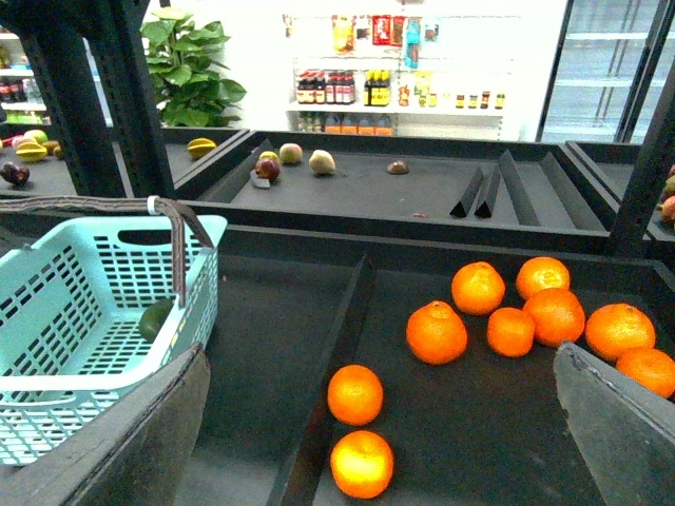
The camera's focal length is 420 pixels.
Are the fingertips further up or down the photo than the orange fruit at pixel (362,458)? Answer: up
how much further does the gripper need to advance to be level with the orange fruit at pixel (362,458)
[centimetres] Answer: 22.5
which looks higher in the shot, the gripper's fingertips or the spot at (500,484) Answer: the gripper's fingertips
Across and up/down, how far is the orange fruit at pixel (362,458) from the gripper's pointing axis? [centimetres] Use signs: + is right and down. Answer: (1.9, 37.0)
